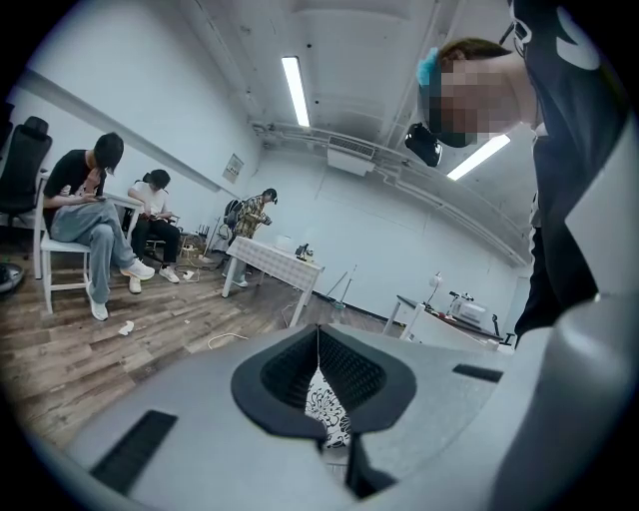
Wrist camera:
Operator: Find the depth of the surface at (382, 124). [m] Return JSON.
Robot: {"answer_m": 2.08}
Operator: distance from camera to the surface at (233, 285) (m)? Return JSON.
Robot: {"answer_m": 2.02}
Operator: Which sits further from the lens, the surface at (255, 257) or the surface at (252, 134)? Return JSON.
Robot: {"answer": "surface at (252, 134)"}
Operator: Work out how far the surface at (255, 257) is from the surface at (445, 198). [m] Return JSON.
Robot: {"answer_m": 4.15}
Operator: camera to the surface at (214, 209) distance pls
[m] Return JSON.
Robot: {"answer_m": 2.85}
Operator: From the camera, how far is the surface at (445, 279) (m)? Return JSON.
Robot: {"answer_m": 2.90}
Operator: Tell me the distance from the camera to the surface at (445, 198). [m] Return JSON.
Robot: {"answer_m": 2.81}
